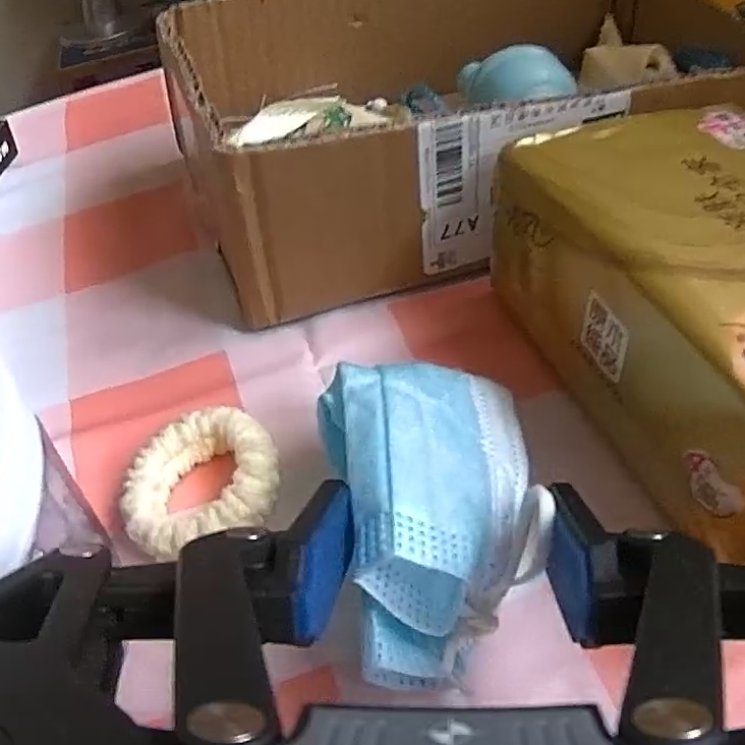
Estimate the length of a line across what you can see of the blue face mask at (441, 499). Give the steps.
Physical size ≈ 5.8 cm
Endpoints: (417, 363), (468, 646)
Size in pixels = √((468 − 417)² + (646 − 363)²) = 288 px
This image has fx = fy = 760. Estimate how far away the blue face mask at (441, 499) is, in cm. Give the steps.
Distance from the camera = focal length × physical size ÷ size in pixels = 760 × 5.8 ÷ 288 = 15.3 cm
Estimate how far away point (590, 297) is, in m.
0.195
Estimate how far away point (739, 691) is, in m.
0.155
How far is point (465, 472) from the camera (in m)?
0.140
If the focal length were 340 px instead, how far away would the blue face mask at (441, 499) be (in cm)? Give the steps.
Distance from the camera = focal length × physical size ÷ size in pixels = 340 × 5.8 ÷ 288 = 6.8 cm
